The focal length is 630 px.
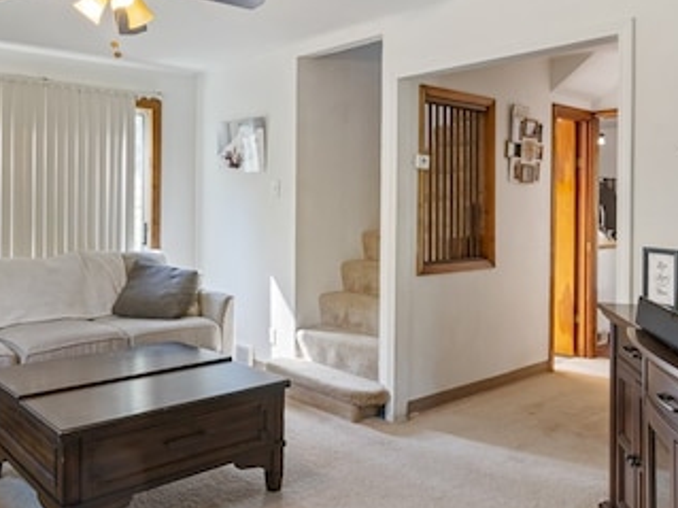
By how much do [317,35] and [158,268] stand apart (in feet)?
6.30

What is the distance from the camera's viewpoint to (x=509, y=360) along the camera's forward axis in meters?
4.67

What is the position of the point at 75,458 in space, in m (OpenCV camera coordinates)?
(-0.92, 0.70, 2.12)

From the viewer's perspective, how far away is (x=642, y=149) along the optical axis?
2719mm

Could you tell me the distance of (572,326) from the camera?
5.66 metres

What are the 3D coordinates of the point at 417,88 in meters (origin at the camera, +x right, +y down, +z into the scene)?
(0.45, -0.99, 3.74)

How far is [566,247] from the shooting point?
18.1ft

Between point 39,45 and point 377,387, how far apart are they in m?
3.21

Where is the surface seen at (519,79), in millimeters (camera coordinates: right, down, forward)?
(1275, -1272, 4666)

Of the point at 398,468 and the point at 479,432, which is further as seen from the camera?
the point at 479,432

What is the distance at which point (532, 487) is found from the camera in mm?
3028

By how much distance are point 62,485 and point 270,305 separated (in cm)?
258

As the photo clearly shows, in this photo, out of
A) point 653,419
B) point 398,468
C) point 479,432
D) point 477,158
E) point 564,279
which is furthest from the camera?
point 564,279

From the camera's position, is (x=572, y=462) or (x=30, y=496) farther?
(x=572, y=462)

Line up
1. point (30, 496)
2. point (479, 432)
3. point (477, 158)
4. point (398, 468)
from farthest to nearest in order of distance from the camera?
point (477, 158), point (479, 432), point (398, 468), point (30, 496)

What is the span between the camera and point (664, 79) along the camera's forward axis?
104 inches

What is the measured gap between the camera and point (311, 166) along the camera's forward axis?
442cm

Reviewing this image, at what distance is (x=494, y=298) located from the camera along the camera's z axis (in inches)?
178

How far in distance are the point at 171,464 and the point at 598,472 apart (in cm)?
202

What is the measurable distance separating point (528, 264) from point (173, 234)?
2.76m

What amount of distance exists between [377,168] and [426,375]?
169cm

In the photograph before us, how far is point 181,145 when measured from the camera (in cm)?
510

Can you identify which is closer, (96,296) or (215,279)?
(96,296)
